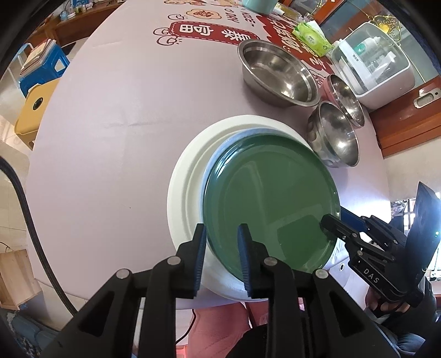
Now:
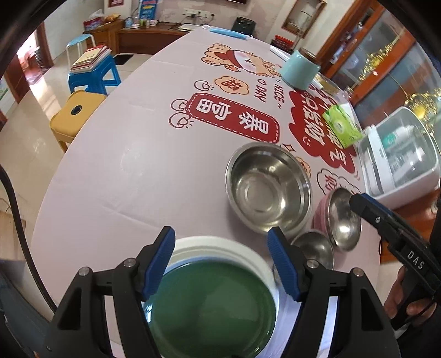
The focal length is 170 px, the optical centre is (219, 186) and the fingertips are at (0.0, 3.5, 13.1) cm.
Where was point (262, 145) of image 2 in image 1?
[258, 41]
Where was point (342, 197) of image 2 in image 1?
[338, 82]
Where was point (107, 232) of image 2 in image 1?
[119, 154]
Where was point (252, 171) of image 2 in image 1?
[256, 66]
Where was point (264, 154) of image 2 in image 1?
[262, 49]
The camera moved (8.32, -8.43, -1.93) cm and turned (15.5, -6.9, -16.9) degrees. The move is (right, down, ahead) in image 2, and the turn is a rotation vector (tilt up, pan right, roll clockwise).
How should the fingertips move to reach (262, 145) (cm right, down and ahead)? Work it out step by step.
Same point in image 1: (258, 41)
Lens distortion: too large to triangulate
Depth ≈ 26.0 cm
Right of the camera ≈ 6.8 cm
Down from the camera ≈ -6.7 cm
From the fingertips = (right, down, depth) - fingertips = (6.8, -6.7, 26.0) - (0.0, 3.5, 13.1) = (6.8, -10.2, 12.9) cm
Between the fingers? no
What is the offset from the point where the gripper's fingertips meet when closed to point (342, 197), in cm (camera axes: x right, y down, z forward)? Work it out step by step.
Same point in image 1: (338, 82)
Lens distortion: too large to triangulate
Depth ≈ 25.9 cm
Right of the camera ≈ 23.1 cm
Down from the camera ≈ 1.9 cm
From the fingertips = (right, down, depth) - fingertips = (23.1, 1.9, 25.9) - (0.0, 3.5, 13.1) = (23.1, -1.6, 12.8) cm
Between the fingers? no
